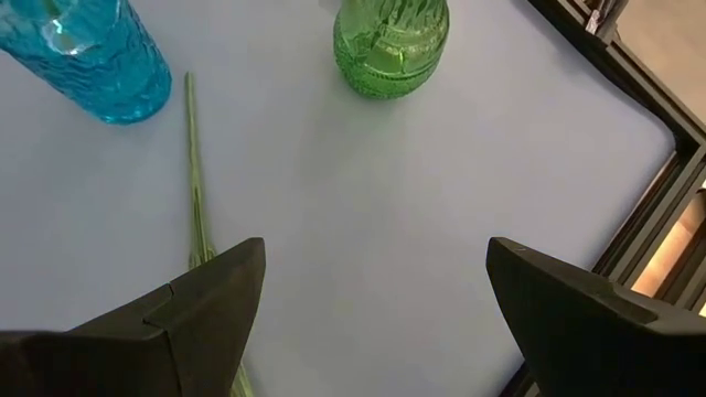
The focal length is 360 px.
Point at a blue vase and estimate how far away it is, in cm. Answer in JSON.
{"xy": [83, 50], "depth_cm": 17.2}
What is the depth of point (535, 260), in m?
0.086
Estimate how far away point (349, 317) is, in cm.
24.6
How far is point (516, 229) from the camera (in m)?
0.278
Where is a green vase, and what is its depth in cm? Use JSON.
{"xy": [392, 44], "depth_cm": 20.4}
